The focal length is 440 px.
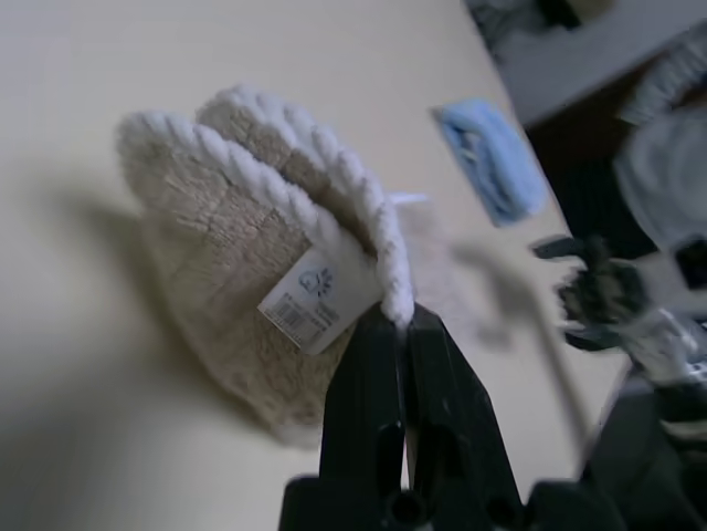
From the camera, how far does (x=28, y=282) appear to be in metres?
0.172

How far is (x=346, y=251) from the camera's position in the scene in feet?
0.415

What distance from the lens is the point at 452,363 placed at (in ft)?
0.297

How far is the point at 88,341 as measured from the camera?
0.179 metres

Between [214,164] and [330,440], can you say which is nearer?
[330,440]

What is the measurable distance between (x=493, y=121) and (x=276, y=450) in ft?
1.585

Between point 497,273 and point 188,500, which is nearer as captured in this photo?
point 188,500

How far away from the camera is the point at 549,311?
564 mm

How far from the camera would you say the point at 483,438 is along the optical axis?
0.073 meters

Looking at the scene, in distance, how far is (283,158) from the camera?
129mm

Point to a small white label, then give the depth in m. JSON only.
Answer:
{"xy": [308, 300], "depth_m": 0.137}

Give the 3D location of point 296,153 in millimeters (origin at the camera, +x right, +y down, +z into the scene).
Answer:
(-16, -35, 127)

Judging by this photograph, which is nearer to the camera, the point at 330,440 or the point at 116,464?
the point at 330,440

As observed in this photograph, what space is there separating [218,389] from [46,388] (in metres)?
0.070

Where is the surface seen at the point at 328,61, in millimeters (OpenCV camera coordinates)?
(-22, -195, 402)

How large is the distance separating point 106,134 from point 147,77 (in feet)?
0.174

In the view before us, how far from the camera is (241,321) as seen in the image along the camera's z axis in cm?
15.9

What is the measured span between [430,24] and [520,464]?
2.003 feet
